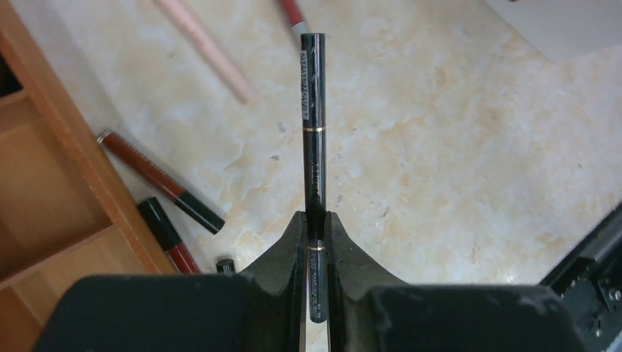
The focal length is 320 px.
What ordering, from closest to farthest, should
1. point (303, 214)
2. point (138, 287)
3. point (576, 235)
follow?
point (138, 287) → point (303, 214) → point (576, 235)

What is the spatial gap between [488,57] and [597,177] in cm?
23.5

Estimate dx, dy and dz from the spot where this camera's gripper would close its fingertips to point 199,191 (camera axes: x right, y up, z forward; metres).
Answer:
(-0.090, 0.007, 0.095)

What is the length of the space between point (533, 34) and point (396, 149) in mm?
220

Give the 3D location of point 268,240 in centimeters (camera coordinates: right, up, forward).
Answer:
(-3.9, -5.3, 26.5)

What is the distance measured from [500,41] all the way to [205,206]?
35.0 cm

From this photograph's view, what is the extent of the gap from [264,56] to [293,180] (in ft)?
0.341

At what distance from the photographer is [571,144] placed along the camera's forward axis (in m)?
0.391

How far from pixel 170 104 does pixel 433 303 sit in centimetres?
24.6

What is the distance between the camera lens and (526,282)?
37.4 cm

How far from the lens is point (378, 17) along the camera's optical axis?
292mm

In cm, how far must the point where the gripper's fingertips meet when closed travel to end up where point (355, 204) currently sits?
14.7

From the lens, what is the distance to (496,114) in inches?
13.64

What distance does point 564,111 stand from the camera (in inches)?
15.13

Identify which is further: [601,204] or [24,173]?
[601,204]

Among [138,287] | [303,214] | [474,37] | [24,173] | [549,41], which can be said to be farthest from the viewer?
[549,41]

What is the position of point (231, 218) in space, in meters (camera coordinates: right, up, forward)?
(-0.068, -0.034, 0.253)

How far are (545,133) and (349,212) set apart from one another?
27.1 centimetres

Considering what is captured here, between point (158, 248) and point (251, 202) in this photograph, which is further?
point (251, 202)

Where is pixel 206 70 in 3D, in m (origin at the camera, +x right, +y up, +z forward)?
(-0.084, 0.081, 0.243)

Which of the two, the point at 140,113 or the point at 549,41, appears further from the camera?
the point at 549,41

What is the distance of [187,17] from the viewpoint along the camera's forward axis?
236 millimetres

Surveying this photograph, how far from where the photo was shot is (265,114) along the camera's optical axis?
260 mm

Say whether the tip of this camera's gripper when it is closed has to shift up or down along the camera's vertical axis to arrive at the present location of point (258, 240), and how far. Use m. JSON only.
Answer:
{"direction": "down", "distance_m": 0.034}

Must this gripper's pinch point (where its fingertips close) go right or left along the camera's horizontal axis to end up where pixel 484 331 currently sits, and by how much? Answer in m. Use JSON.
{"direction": "right", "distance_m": 0.016}

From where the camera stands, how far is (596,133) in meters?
0.406

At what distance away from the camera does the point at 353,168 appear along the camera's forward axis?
0.289 meters
